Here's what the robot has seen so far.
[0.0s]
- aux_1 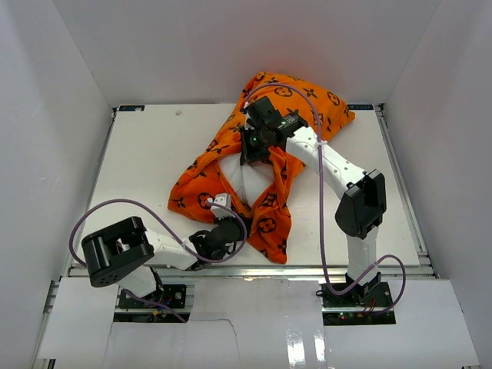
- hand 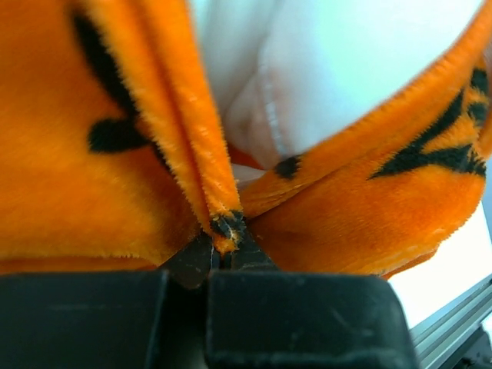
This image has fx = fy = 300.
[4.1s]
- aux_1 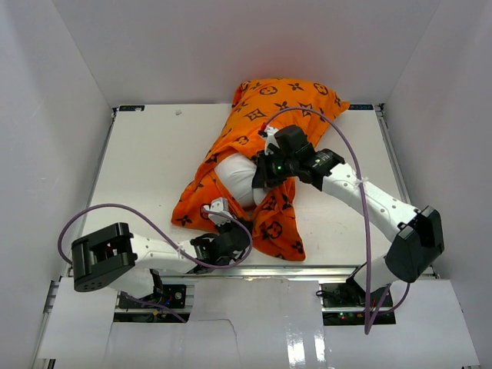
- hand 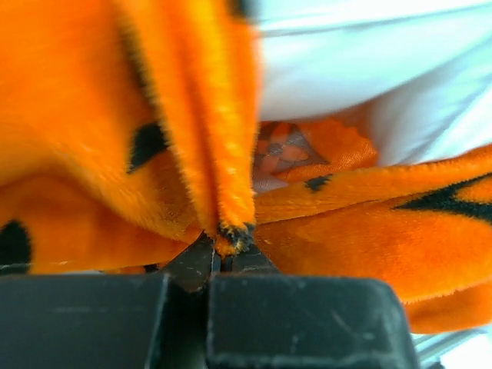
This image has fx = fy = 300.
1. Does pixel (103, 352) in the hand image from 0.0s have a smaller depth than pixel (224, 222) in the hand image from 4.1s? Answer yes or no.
yes
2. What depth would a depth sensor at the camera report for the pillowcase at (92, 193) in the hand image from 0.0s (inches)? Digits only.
4.9
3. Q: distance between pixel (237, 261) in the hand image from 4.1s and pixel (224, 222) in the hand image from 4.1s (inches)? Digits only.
0.8
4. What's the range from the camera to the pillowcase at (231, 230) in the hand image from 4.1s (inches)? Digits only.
4.2
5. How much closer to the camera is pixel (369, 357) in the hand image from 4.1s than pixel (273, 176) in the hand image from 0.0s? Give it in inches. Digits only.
4.0
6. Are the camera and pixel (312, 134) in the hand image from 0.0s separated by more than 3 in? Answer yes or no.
yes
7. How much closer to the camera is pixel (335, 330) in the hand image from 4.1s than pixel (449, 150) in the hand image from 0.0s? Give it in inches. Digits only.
3.9
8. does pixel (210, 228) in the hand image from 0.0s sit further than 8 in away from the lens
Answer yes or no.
no
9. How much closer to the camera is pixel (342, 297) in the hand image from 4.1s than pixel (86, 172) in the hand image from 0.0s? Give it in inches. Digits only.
3.6
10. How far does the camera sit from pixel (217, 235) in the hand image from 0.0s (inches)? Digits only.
4.2
